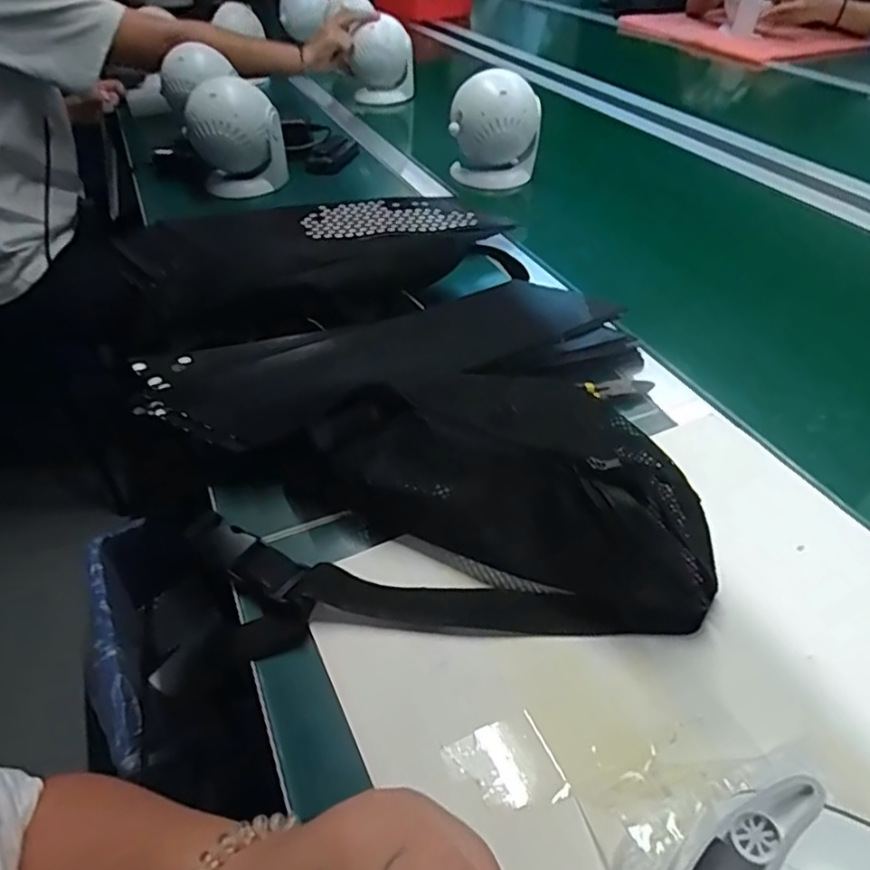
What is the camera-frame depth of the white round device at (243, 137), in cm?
87.3
